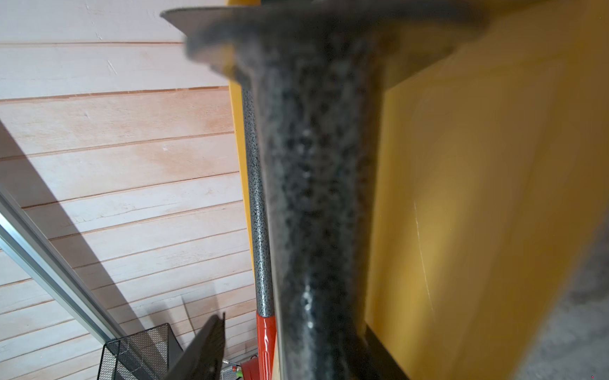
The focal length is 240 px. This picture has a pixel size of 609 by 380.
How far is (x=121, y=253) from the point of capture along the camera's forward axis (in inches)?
16.44

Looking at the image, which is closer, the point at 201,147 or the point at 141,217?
the point at 201,147

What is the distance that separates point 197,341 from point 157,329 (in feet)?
1.866

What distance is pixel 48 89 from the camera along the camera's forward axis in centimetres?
25.6

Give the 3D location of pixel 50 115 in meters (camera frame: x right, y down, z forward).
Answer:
(-0.318, -0.087, 0.269)

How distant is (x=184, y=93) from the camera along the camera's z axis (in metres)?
0.317

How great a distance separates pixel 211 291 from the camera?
1.922 feet

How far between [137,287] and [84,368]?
0.322m

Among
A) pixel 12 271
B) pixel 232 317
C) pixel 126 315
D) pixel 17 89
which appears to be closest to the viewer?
pixel 17 89

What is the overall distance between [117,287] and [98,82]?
1.285 ft

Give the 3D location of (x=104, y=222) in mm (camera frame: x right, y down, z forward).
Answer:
(-340, 51, 371)

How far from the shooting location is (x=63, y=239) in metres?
0.359

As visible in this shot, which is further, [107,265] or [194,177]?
[107,265]

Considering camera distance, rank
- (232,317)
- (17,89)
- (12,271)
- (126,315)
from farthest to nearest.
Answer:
(232,317) → (126,315) → (12,271) → (17,89)

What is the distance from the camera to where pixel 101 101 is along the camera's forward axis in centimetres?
28.4

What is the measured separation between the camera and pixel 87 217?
0.355 m

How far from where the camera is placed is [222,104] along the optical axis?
13.66 inches

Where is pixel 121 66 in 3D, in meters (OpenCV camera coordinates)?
(-0.225, -0.142, 0.274)

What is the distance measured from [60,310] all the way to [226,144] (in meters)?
0.475

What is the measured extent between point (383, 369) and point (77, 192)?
453 mm

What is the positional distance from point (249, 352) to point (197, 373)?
38.06 inches

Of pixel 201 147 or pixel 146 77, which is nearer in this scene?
pixel 146 77

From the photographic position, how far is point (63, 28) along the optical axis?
0.236 meters
